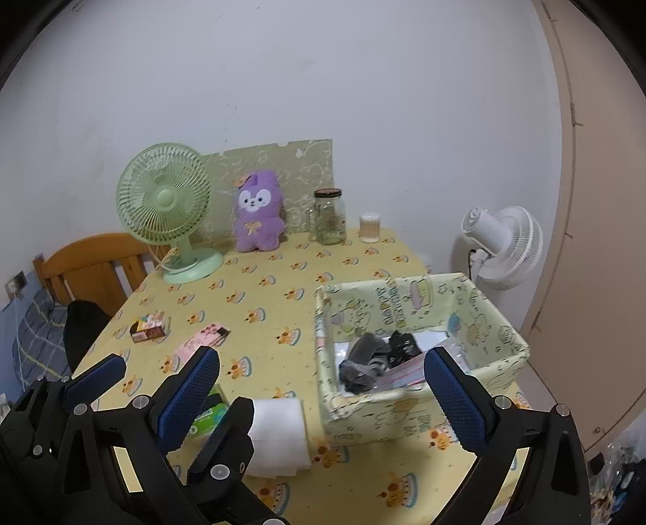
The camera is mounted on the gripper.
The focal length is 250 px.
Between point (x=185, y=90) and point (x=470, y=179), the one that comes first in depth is point (x=185, y=90).
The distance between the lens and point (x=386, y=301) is 0.30 m.
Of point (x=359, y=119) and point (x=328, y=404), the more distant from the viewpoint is point (x=359, y=119).
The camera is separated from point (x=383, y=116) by 0.61 m.
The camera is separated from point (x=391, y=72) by 0.54 m.
